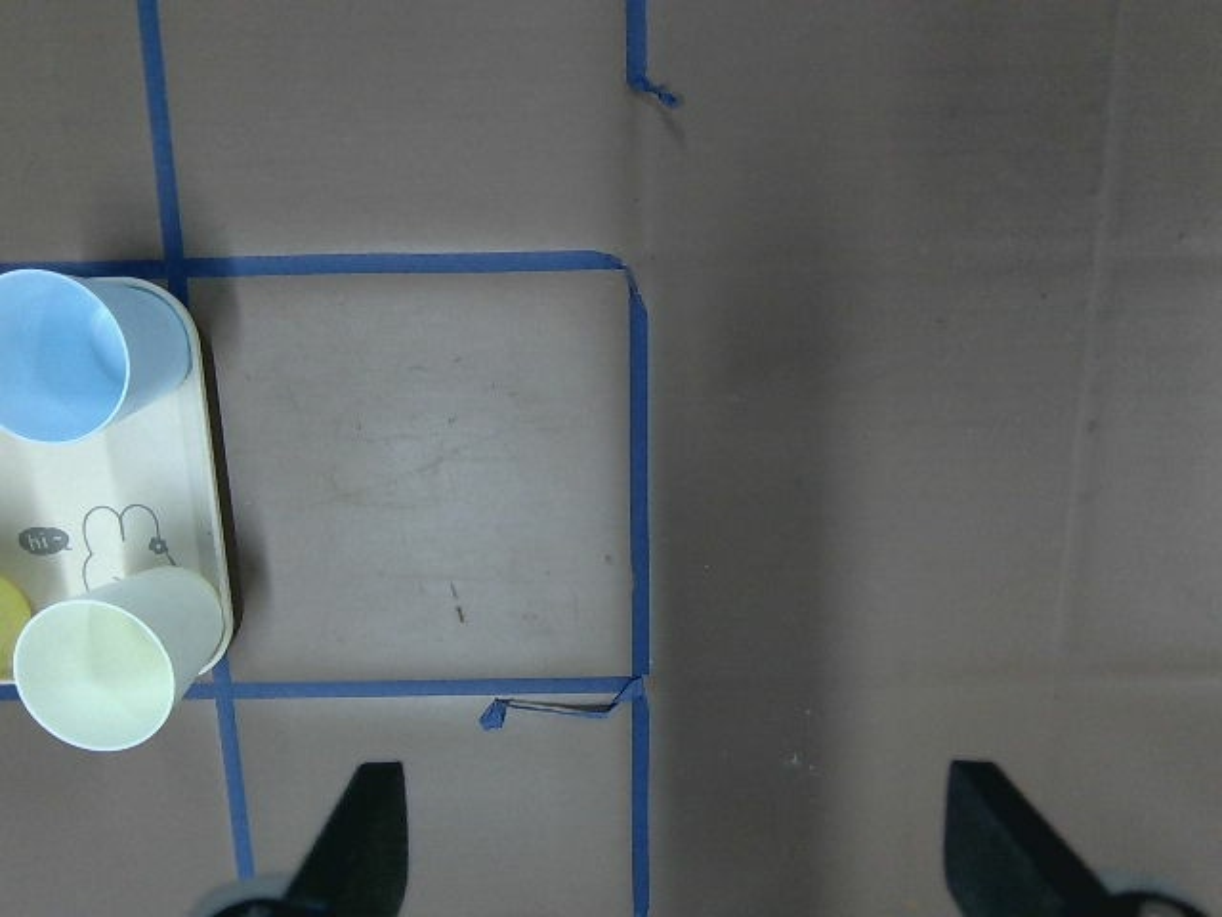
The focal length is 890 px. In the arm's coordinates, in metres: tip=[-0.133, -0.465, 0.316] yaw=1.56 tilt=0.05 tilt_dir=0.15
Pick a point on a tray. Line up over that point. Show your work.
Tray: pixel (117, 505)
Going straight down, the gripper lands at: (637, 470)
Error right in the picture ≈ -0.286 m
Error up in the picture ≈ -0.013 m
Picture right, in the arm's axes = (cos(yaw), sin(yaw)) = (cos(1.56), sin(1.56)) = (0.011, 1.000)
Picture up, in the arm's axes = (-sin(yaw), cos(yaw)) = (-1.000, 0.011)
Move = error right × picture right + error up × picture up = -0.286 × (0.011, 1.000) + (-0.013) × (-1.000, 0.011) = (0.010, -0.286) m
New position = tip + move = (-0.133, -0.465) + (0.010, -0.286) = (-0.123, -0.751) m
Length of the move = √(0.010² + (-0.286)²) = 0.286 m
Lined up to begin with (within 0.02 m)? 0.286 ≥ 0.02, so no
